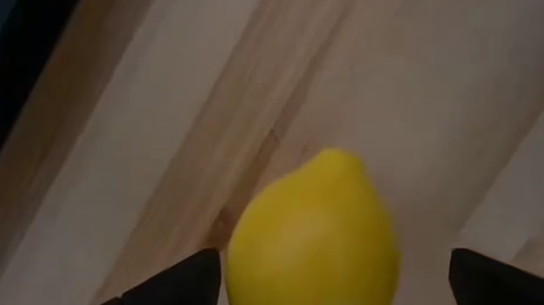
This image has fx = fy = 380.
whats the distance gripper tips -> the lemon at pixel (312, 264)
Roughly 1.6cm.
